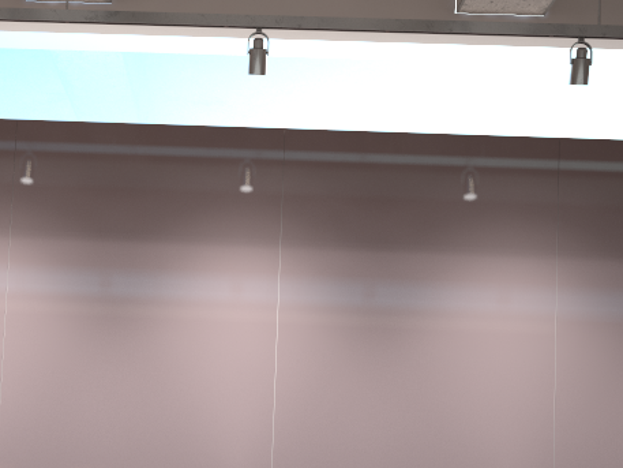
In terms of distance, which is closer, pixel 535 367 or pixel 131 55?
pixel 535 367

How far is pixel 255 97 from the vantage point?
743 cm

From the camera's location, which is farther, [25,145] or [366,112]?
[366,112]

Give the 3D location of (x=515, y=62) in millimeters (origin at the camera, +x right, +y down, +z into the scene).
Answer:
(1211, -1020, 7582)

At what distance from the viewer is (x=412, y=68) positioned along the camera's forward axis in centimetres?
753

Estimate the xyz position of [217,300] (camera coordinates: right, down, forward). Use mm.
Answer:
(-533, 378, 6860)

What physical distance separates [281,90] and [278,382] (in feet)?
5.97

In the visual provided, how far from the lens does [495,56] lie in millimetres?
7580

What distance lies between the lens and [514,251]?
7.03 metres

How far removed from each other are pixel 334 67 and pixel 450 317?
170 centimetres

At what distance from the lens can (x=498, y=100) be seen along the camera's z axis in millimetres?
7535

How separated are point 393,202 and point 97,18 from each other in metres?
2.12

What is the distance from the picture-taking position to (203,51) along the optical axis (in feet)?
24.5

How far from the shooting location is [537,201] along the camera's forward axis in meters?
7.10

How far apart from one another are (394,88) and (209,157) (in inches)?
49.8

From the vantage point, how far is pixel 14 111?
7.31m

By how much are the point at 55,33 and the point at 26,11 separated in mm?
1687

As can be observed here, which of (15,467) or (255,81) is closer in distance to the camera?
(15,467)

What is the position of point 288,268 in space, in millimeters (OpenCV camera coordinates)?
(-133, 194, 6922)

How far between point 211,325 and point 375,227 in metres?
1.09

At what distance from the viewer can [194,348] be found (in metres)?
6.80
